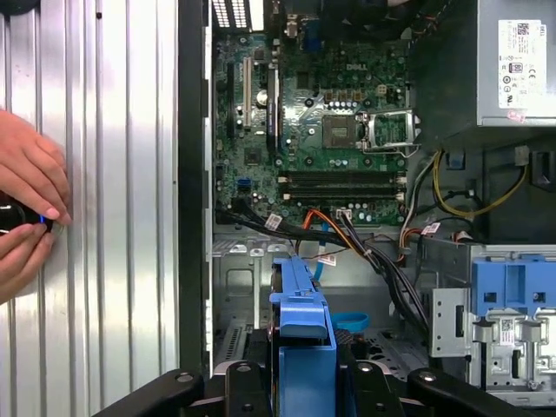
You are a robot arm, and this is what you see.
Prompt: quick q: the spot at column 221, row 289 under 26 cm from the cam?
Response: no

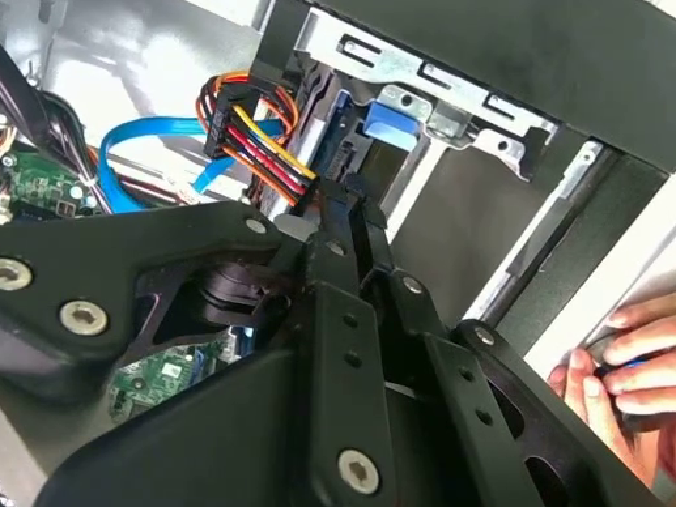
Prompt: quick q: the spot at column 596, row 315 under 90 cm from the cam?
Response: yes

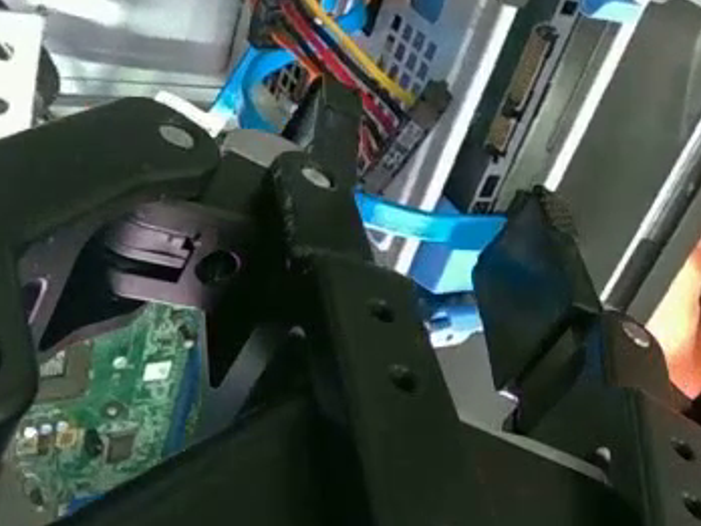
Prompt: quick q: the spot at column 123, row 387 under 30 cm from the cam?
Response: no

